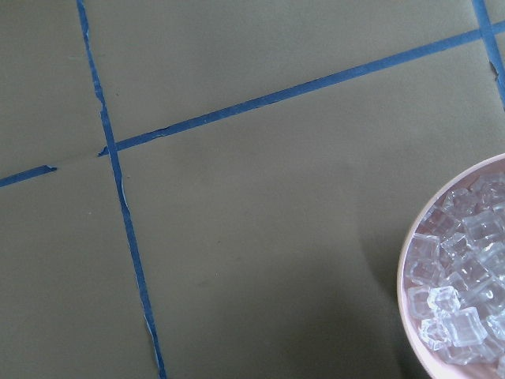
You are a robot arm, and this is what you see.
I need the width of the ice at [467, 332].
About 2.5 centimeters.
